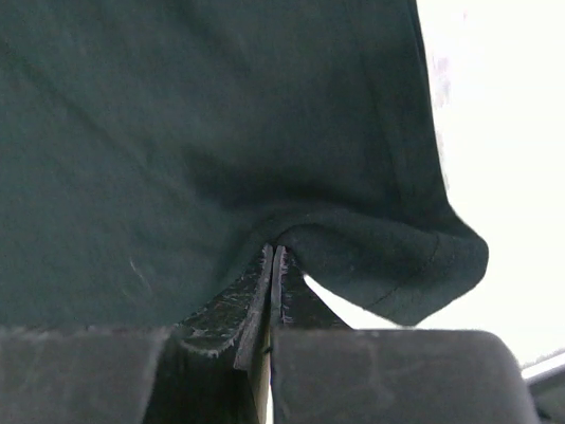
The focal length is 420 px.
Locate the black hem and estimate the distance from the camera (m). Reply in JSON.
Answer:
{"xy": [398, 271], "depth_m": 0.181}

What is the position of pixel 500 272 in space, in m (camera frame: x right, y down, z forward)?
(0.116, 0.032, 0.218)

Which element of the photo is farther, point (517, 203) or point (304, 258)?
point (517, 203)

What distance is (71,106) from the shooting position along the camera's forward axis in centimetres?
16.1

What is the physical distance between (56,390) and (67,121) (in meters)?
0.156

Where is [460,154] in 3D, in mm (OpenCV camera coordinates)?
(81, -26, 185)

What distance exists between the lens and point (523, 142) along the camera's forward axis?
0.610 feet

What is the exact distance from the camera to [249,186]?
0.179 m

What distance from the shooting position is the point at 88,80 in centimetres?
15.7

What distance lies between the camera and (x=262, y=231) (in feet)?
0.603

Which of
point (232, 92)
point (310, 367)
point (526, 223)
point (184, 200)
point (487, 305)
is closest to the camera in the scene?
point (310, 367)

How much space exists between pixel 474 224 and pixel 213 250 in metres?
0.127

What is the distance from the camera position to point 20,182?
0.563ft

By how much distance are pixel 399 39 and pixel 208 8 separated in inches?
2.86

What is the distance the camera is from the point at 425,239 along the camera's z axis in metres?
0.180

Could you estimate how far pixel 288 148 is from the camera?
0.563 ft

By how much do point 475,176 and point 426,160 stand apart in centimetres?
2.9

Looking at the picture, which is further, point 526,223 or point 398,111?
point 526,223
